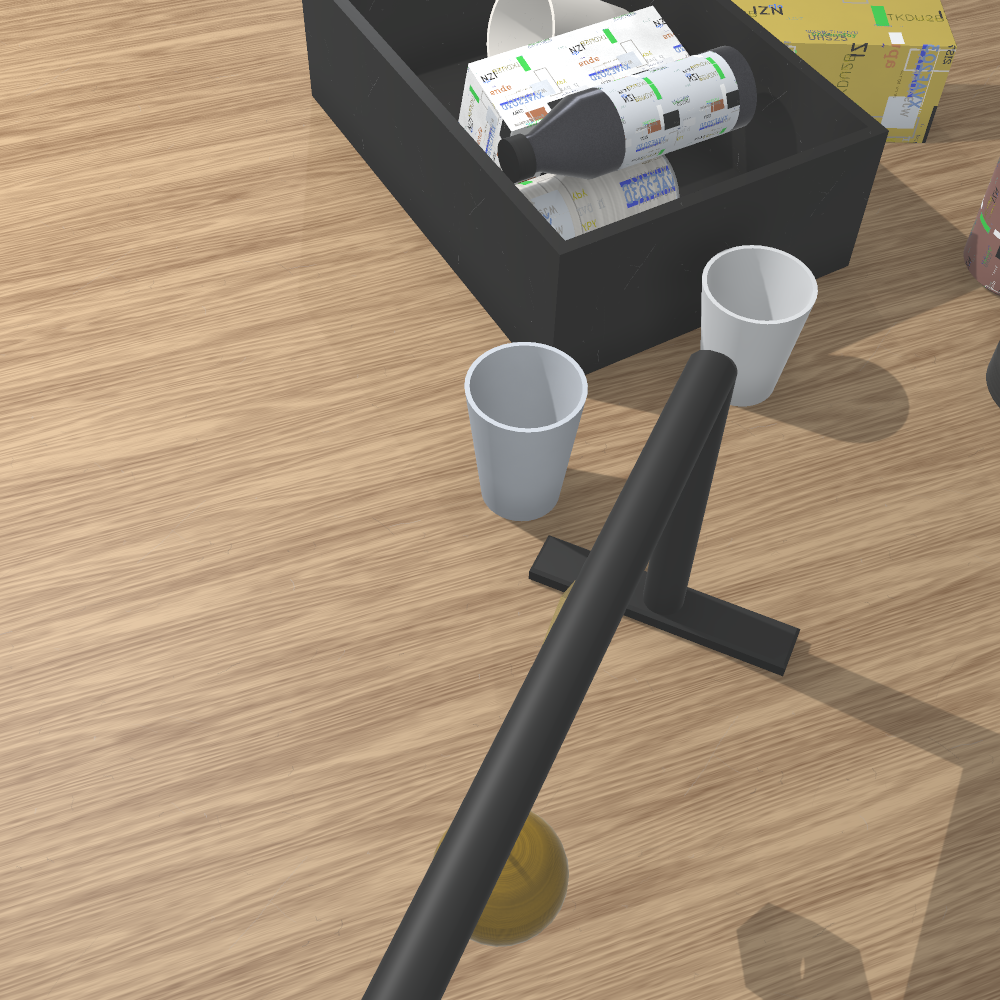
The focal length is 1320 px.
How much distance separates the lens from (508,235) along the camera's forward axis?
86.0cm

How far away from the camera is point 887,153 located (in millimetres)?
1068

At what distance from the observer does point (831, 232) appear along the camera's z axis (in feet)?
3.08

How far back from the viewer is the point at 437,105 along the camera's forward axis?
895mm

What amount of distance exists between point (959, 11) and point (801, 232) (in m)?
0.43

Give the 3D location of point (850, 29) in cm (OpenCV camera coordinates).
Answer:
(26.9, -36.2, 101.7)

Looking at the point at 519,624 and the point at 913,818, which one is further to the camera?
the point at 519,624

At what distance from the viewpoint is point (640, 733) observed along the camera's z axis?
0.74 meters

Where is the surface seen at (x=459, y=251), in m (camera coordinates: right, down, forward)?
(-0.029, -0.178, 0.945)

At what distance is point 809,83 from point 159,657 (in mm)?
586

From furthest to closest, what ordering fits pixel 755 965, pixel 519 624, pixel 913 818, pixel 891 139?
pixel 891 139 > pixel 519 624 > pixel 913 818 > pixel 755 965

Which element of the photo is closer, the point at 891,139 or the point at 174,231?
the point at 174,231

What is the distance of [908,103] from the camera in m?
1.05

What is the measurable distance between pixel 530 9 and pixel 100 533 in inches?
22.09

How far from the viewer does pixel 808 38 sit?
1008mm

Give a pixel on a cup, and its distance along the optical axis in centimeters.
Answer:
(524,400), 81.9 centimeters

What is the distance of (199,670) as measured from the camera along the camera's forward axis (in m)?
0.76

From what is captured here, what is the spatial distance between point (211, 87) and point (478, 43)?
0.754 feet
